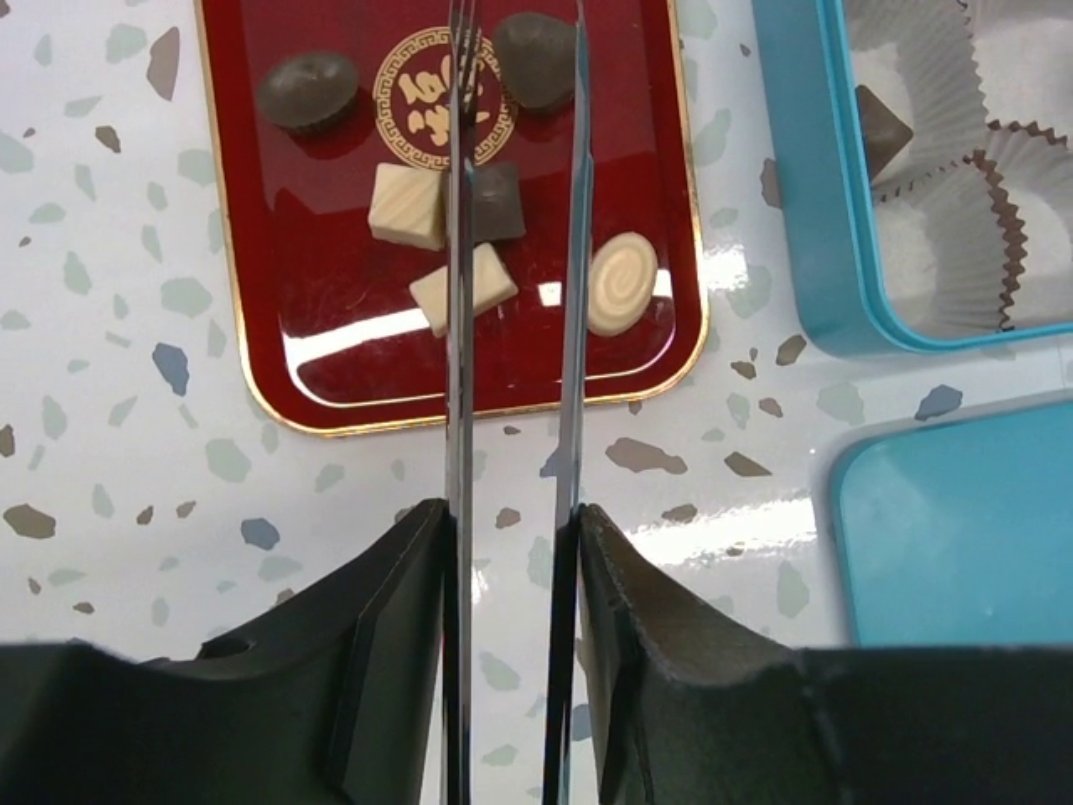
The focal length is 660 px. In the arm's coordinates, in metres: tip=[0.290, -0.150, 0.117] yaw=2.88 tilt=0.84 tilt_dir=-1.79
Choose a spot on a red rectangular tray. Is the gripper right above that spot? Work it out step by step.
Red rectangular tray: pixel (341, 353)
Going straight down, the gripper lands at: (532, 470)
Error right in the image ≈ -0.074 m
Error up in the image ≈ 0.045 m
Image right, in the arm's axes = (cos(yaw), sin(yaw)) = (cos(2.88), sin(2.88)) = (-0.966, 0.259)
Image up, in the arm's axes = (-sin(yaw), cos(yaw)) = (-0.259, -0.966)
Move = error right × image right + error up × image up = -0.074 × (-0.966, 0.259) + 0.045 × (-0.259, -0.966) = (0.060, -0.063) m
New position = tip + move = (0.290, -0.150) + (0.060, -0.063) = (0.350, -0.213) m
Length of the move = √(0.060² + (-0.063)²) = 0.087 m
Lined up (within 0.02 m)? 0.087 ≥ 0.02, so no
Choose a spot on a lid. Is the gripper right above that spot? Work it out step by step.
Lid: pixel (951, 512)
Going straight down, the gripper lands at: (532, 470)
Error right in the image ≈ 0.161 m
Error up in the image ≈ -0.015 m
Image right, in the arm's axes = (cos(yaw), sin(yaw)) = (cos(2.88), sin(2.88)) = (-0.966, 0.259)
Image up, in the arm's axes = (-sin(yaw), cos(yaw)) = (-0.259, -0.966)
Move = error right × image right + error up × image up = 0.161 × (-0.966, 0.259) + (-0.015) × (-0.259, -0.966) = (-0.152, 0.056) m
New position = tip + move = (0.290, -0.150) + (-0.152, 0.056) = (0.138, -0.094) m
Length of the move = √((-0.152)² + 0.056²) = 0.162 m
Lined up (within 0.02 m)? 0.162 ≥ 0.02, so no
